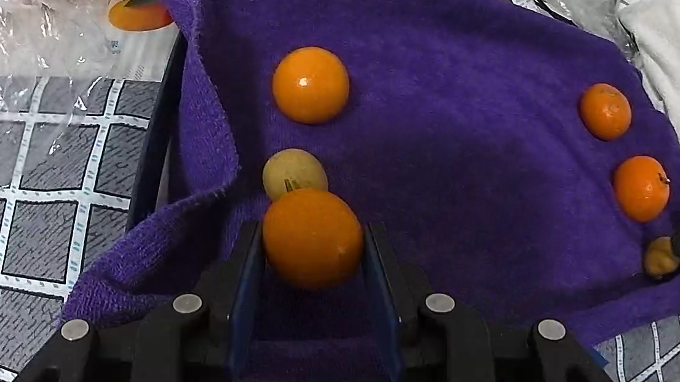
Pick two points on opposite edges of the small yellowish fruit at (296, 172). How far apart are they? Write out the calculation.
Real size ≈ 2.2 cm
Endpoints: (262, 179), (322, 167)
Size in pixels = √((322 - 262)² + (179 - 167)²) = 61 px
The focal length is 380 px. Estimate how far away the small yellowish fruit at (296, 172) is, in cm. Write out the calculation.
Distance = focal length · real size / size in pixels = 380 · 2.2 / 61 = 13.7 cm
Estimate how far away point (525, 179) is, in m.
0.178
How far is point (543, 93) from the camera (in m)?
0.225
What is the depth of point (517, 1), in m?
0.249
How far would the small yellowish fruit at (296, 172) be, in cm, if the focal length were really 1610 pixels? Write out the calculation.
Distance = focal length · real size / size in pixels = 1610 · 2.2 / 61 = 58.1 cm
